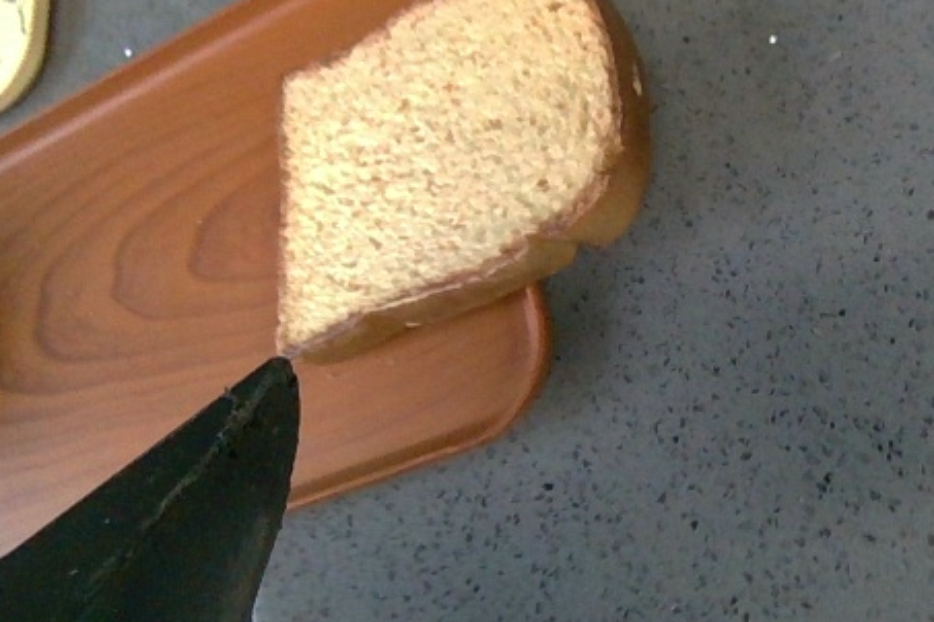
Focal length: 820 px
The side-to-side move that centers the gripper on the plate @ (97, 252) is 21.7 cm to the left.
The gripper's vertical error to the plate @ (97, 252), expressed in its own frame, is 13.0 cm down.
